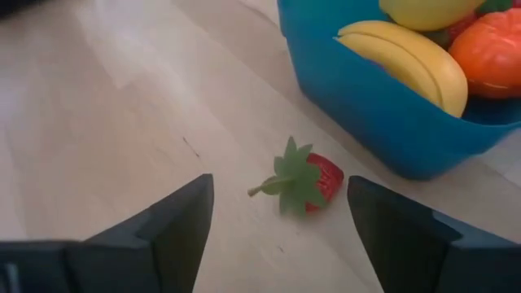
Which side would I find the banana located at x=410, y=50 on relative to my fingers, left or right? Answer: right
how far left or right do the fingers have to go to be in line with the orange located at x=488, y=53
Report lengths in meters. Answer: right by 0.115
Estimate the distance from the fingertips to the strawberry located at x=306, y=183. Report lengths in meters. Answer: 0.027
Along the tool's pointing axis, how far past the tip is the banana located at x=410, y=50? Report lengths in meters. Answer: 0.063
Please tell me if, in the camera image, the end effector must shift up or down to be aimed at the banana located at x=410, y=50. Answer: up
Does the TCP fall short of the orange located at x=488, y=53 after 0.089 m along its heading? Answer: Nope
